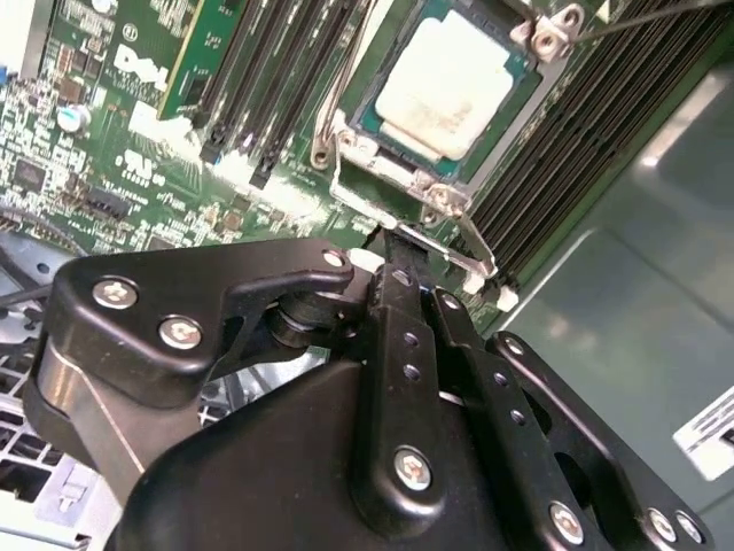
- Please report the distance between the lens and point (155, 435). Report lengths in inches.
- 2.5 in
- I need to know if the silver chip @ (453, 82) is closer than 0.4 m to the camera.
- yes
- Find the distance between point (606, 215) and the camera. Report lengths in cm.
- 20.2 cm
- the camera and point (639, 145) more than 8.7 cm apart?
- yes
